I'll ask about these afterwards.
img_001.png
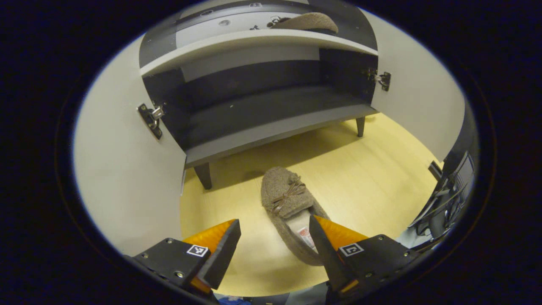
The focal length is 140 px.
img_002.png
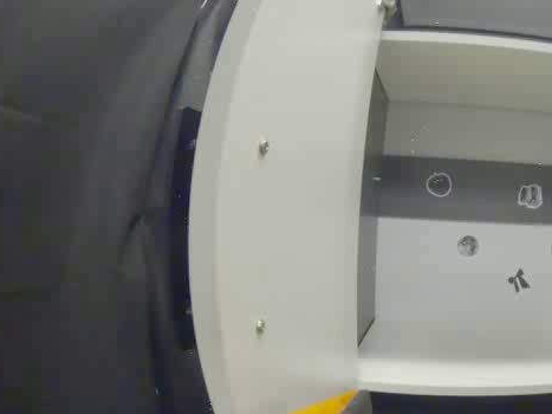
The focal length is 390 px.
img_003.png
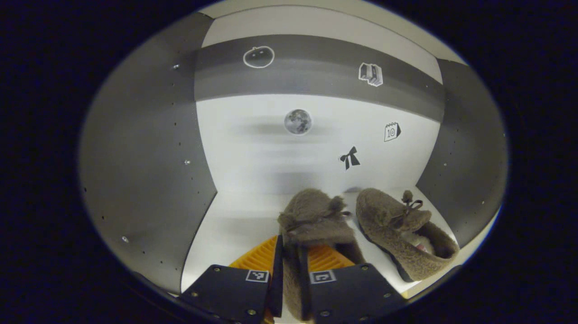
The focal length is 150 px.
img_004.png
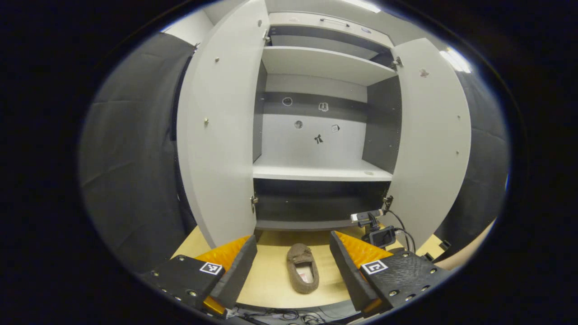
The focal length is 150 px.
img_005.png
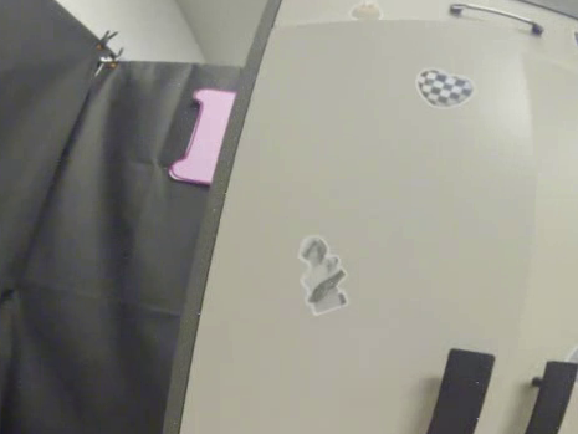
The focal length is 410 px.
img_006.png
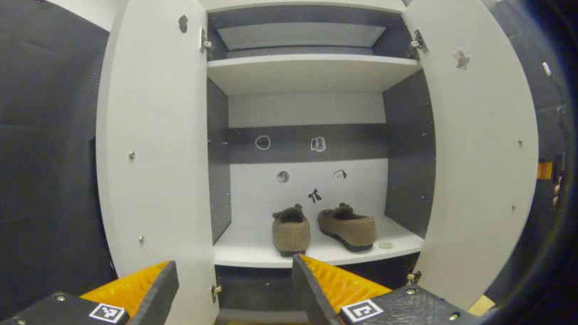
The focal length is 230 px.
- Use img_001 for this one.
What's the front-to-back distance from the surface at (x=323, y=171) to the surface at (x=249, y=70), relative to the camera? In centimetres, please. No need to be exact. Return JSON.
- {"result_cm": 6}
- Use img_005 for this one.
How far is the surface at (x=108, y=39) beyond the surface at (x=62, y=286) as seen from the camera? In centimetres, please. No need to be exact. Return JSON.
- {"result_cm": 33}
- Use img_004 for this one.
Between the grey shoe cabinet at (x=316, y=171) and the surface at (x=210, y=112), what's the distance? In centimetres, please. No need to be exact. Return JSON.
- {"result_cm": 34}
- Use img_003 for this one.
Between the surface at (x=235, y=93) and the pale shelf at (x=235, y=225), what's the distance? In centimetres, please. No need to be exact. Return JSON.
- {"result_cm": 23}
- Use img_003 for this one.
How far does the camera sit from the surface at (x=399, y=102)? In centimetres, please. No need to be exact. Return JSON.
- {"result_cm": 17}
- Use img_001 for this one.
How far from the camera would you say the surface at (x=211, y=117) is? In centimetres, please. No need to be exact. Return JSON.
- {"result_cm": 27}
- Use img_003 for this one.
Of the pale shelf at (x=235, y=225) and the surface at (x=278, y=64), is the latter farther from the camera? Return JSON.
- {"result": false}
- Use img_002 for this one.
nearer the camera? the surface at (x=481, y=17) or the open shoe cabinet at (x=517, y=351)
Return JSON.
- {"result": "open shoe cabinet at (x=517, y=351)"}
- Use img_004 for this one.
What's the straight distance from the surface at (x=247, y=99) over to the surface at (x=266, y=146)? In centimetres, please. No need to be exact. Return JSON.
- {"result_cm": 34}
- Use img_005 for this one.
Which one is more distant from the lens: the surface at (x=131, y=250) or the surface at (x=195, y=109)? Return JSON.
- {"result": "surface at (x=195, y=109)"}
